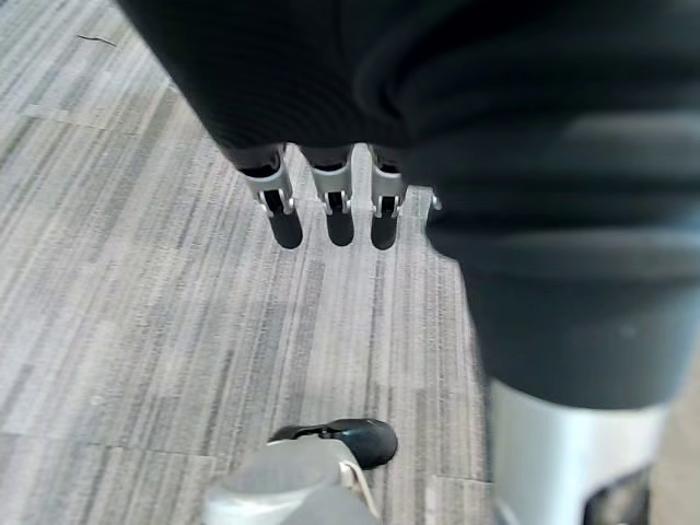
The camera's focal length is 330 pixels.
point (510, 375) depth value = 2.8 inches
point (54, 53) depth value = 28.4 inches
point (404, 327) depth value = 22.6 inches
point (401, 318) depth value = 22.8 inches
